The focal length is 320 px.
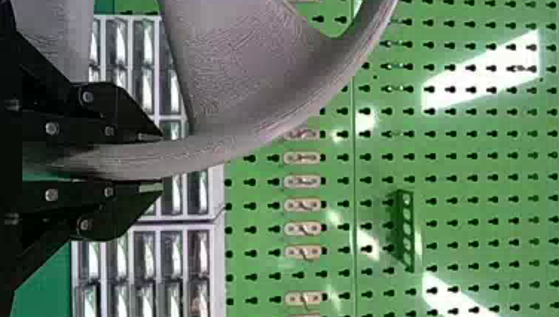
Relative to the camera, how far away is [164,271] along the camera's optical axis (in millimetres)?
498

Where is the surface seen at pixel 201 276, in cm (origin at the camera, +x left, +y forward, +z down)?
(12.2, 50.2, 18.3)

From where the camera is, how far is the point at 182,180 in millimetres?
509

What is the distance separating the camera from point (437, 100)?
684 millimetres

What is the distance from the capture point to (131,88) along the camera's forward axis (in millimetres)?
509

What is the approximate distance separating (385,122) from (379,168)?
9.9 centimetres

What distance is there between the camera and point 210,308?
504mm

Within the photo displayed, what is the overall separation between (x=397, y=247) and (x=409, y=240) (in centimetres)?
4.6

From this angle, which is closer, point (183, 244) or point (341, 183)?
point (183, 244)

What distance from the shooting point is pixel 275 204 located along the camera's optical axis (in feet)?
2.207

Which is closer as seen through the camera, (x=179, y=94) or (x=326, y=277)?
(x=179, y=94)

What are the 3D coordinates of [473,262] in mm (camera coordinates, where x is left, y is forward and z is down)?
(-425, 680, 228)

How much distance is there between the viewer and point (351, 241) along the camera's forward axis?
67.0 centimetres

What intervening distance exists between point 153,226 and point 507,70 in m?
0.792

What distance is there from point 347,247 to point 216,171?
0.319 meters

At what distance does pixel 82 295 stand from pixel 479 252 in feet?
2.496

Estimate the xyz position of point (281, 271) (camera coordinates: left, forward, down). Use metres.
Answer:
(-0.005, 0.662, 0.234)

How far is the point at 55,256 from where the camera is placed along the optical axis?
46.4 centimetres

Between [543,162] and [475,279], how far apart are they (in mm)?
304

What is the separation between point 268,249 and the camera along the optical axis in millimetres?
661

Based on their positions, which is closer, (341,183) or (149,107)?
(149,107)
